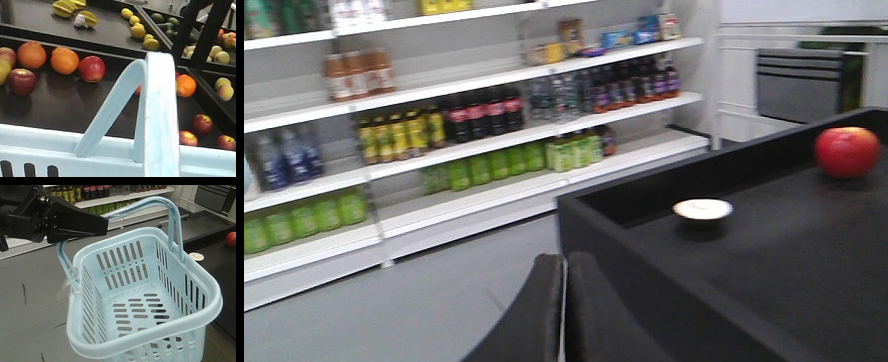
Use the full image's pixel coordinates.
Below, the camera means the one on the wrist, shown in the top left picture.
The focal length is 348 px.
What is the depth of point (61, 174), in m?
0.262
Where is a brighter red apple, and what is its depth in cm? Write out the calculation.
Location: (92, 68)
Edges: (78, 69), (105, 69)
Size in the image = 105 − 78 = 27 px
Physical size ≈ 9.3 cm
Distance from the camera = focal length × physical size / size in the image = 348 × 9.3 / 27 = 119.9 cm
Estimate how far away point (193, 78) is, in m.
1.418
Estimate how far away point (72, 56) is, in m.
1.222
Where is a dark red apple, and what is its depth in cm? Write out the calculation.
Location: (23, 80)
Edges: (18, 95), (24, 70)
Size in the image = √((24 − 18)² + (95 − 70)²) = 26 px
Physical size ≈ 7.7 cm
Distance from the camera = focal length × physical size / size in the image = 348 × 7.7 / 26 = 103.1 cm
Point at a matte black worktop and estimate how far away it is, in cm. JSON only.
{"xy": [70, 105], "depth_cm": 109.6}
